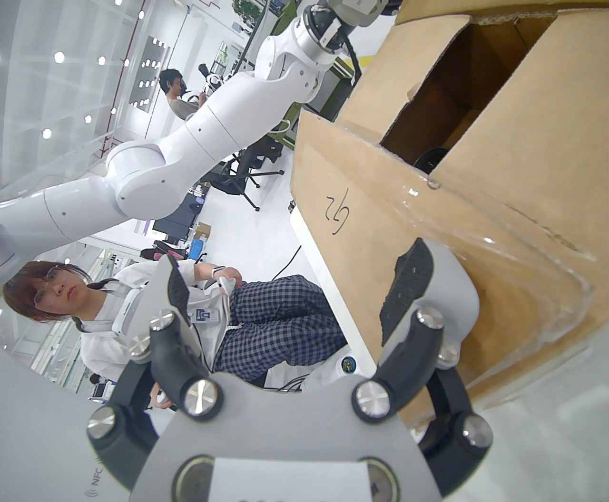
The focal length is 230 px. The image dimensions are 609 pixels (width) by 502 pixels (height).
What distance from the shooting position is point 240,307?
87.7 centimetres

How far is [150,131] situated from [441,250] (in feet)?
22.606

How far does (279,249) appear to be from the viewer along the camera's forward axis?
193.5 centimetres

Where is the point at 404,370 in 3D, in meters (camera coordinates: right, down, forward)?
(0.030, 0.036, 0.062)

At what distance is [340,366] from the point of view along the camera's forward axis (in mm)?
682

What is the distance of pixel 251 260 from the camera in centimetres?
236.0

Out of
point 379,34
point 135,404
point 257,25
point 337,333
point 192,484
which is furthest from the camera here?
point 379,34

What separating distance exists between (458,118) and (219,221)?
4.050 m

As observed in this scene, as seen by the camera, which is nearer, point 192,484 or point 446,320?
point 192,484

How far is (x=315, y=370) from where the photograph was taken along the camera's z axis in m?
0.786

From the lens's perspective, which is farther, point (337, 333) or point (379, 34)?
point (379, 34)

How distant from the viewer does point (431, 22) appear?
184 millimetres

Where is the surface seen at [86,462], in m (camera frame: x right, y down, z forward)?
(-0.225, 0.237, 0.211)

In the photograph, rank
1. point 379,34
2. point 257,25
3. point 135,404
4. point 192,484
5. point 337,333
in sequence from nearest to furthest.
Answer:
point 192,484
point 135,404
point 337,333
point 257,25
point 379,34

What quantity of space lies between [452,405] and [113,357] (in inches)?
39.05

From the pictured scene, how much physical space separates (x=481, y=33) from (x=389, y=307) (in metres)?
0.239

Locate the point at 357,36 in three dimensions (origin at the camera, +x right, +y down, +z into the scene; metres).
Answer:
(0.569, -1.931, 2.008)

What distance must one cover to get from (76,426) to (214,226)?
13.841ft

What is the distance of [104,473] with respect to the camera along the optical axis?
21.4 centimetres

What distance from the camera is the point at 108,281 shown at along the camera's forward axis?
0.809 metres

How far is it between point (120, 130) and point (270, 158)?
16.503 ft

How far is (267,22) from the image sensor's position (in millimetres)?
1416
